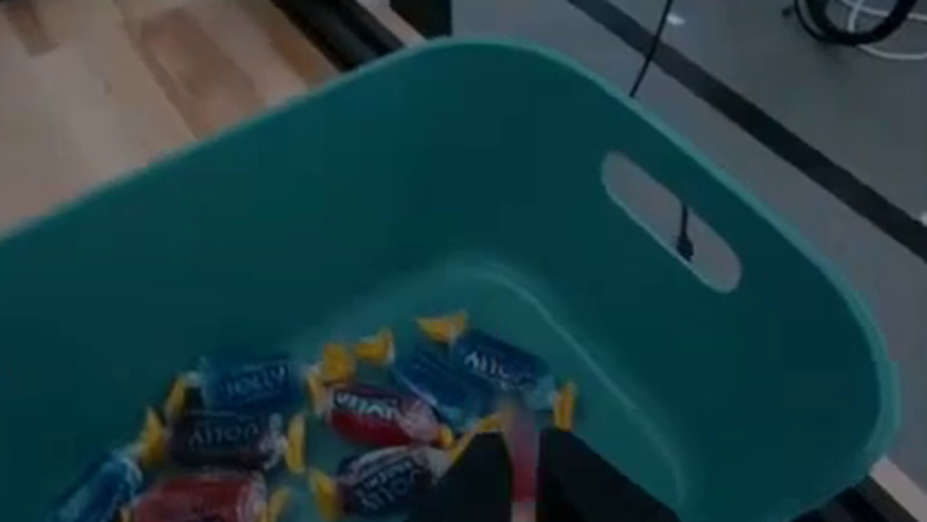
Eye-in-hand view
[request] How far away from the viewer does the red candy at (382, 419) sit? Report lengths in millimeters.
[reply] Close to 199 mm.
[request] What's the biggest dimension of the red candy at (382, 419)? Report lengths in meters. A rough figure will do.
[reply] 0.03 m, roughly.
